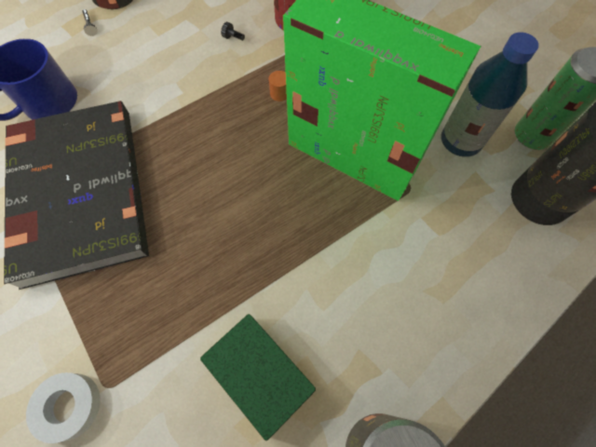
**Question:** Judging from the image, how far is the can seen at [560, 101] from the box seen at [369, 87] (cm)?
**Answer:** Approximately 25.6 cm

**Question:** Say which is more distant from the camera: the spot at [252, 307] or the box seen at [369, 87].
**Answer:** The spot at [252, 307]

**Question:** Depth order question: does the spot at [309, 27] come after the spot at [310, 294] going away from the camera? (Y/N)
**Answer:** N

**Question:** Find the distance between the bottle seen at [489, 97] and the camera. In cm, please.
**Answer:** Approximately 44.0 cm

